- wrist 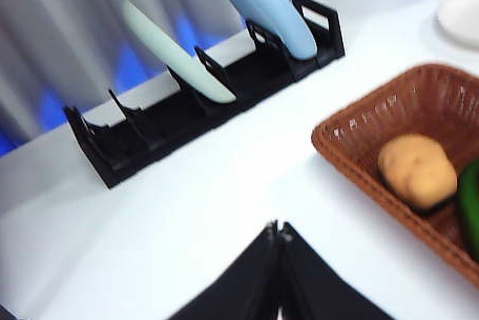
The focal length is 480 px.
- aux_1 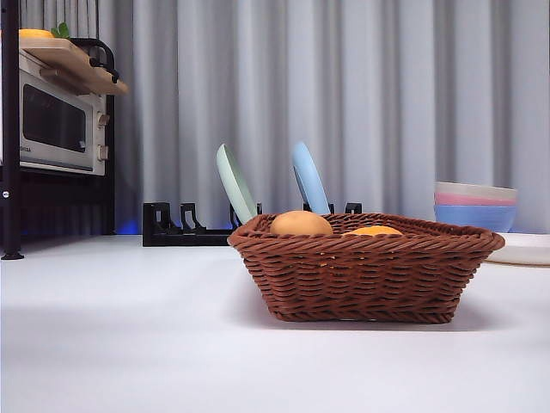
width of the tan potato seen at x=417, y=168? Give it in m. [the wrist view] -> ~0.063 m
